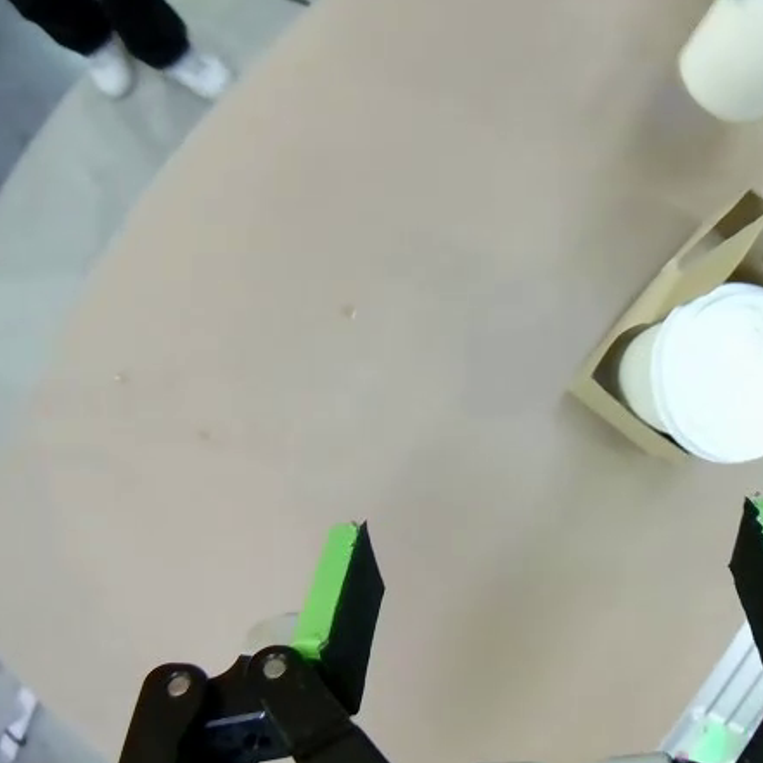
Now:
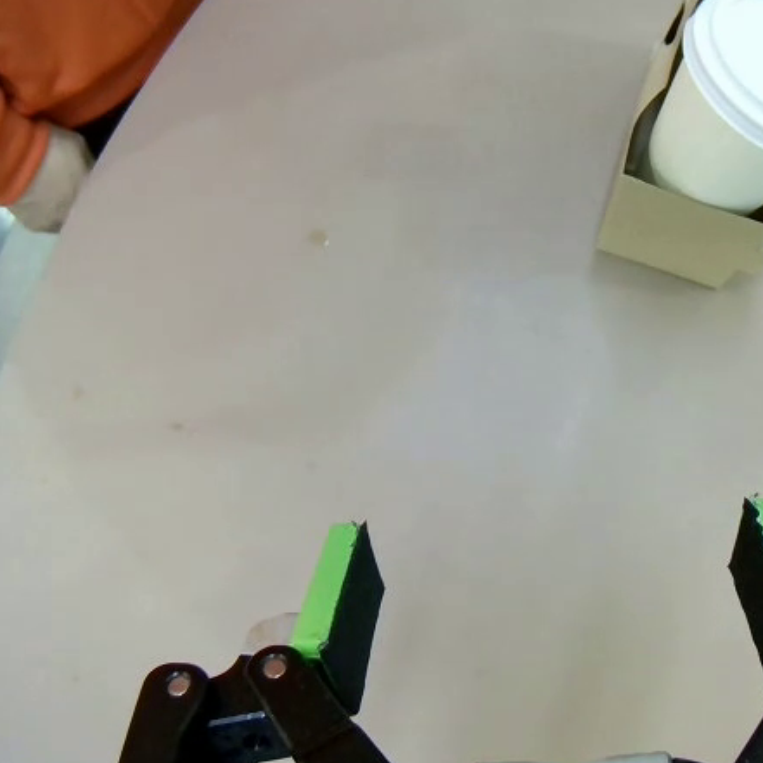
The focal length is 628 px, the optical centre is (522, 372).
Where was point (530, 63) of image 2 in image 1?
[573, 197]
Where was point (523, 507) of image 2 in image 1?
[462, 575]
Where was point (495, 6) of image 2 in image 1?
[560, 125]
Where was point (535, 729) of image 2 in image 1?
[430, 728]
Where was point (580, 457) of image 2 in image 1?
[514, 551]
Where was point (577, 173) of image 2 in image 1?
[580, 319]
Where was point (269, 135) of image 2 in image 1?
[331, 204]
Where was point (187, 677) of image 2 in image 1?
on the gripper
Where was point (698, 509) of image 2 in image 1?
[591, 610]
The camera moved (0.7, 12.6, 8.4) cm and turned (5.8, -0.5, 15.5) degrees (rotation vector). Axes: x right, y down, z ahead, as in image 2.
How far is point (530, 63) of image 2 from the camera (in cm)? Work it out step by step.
Match in image 1: (573, 197)
Lens distortion: too large to triangulate
Estimated depth ≈ 41.3 cm
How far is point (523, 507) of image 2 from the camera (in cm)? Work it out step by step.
Match in image 1: (462, 575)
Lens distortion: too large to triangulate
Estimated depth ≈ 34.9 cm
